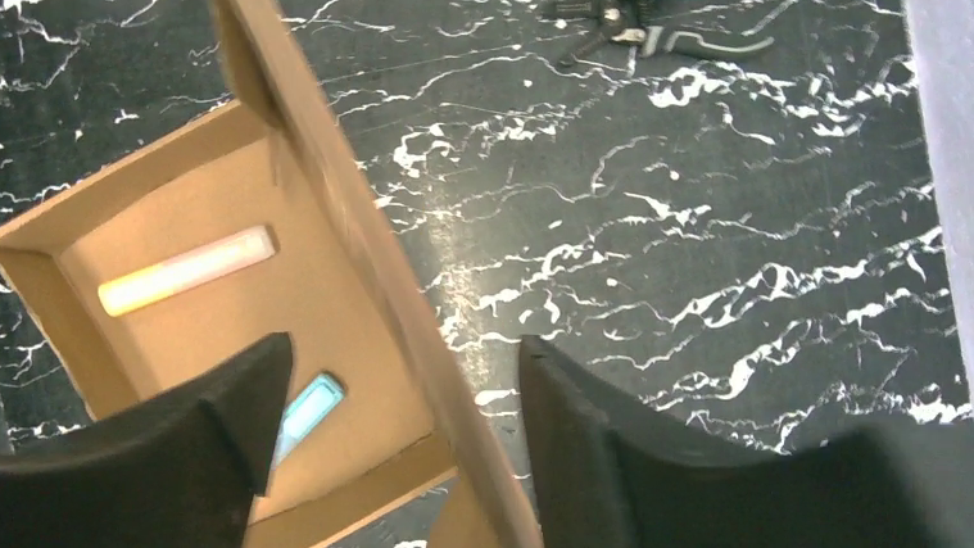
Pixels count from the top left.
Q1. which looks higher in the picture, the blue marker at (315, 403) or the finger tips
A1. The finger tips.

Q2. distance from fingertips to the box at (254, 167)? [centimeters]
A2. 28 centimeters.

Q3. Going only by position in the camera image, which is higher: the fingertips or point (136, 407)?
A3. The fingertips.

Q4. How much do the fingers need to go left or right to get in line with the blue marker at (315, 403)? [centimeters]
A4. Left by 7 centimeters.

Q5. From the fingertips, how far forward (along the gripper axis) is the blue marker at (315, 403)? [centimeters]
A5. 10 centimeters.

